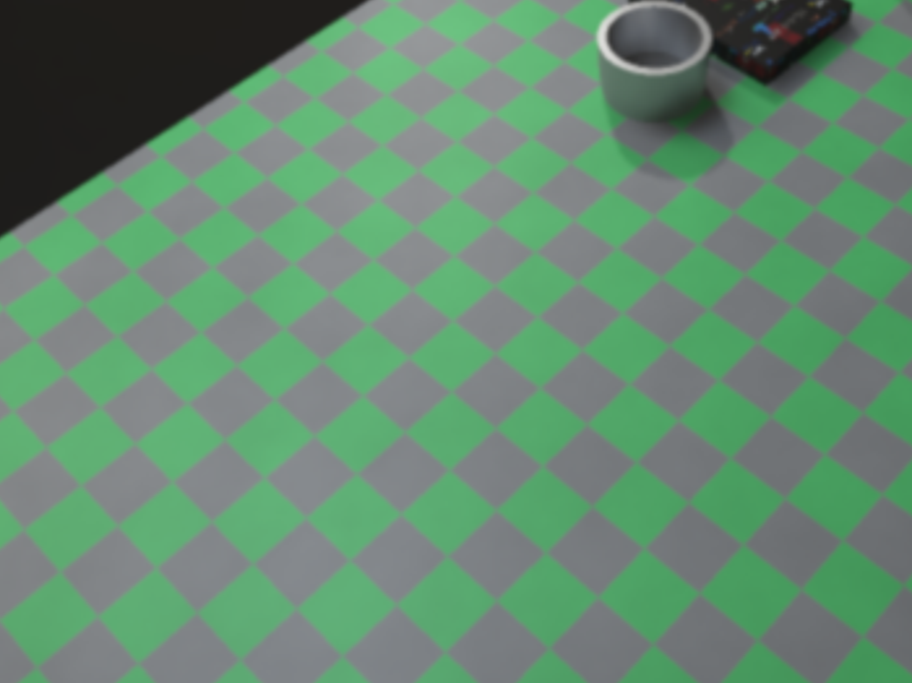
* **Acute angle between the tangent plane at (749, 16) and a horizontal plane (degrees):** 0
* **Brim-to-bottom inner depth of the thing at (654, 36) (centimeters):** 3
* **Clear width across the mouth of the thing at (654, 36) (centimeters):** 5
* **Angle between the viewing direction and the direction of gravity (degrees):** 37
